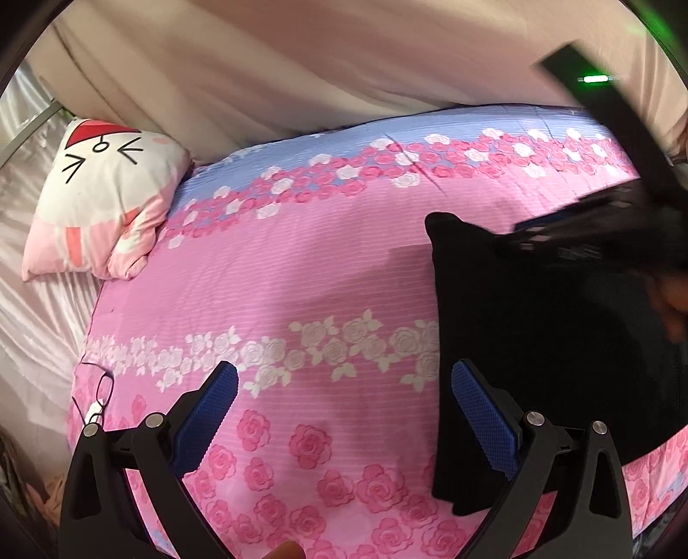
Operator: Relative to the camera, is the black pants at (538,340) nearer than the pink floral bedspread at (301,280)?
Robot: yep
Operator: what depth is the spot at pixel (324,145) at
Robot: 418 millimeters
Operator: Can you tell how far the spot at pixel (482,400) is from the camera?
Robot: 75 millimeters
Operator: So how far is the pink floral bedspread at (301,280) from the beige curtain at (344,65)?
Robot: 331 millimeters
Operator: Is it the beige curtain at (344,65) or the spot at pixel (149,207) that's farther from the camera?
Robot: the spot at pixel (149,207)
Operator: Depth order question: does the spot at pixel (314,295) come after the spot at pixel (486,391) going away from the camera?
Robot: yep
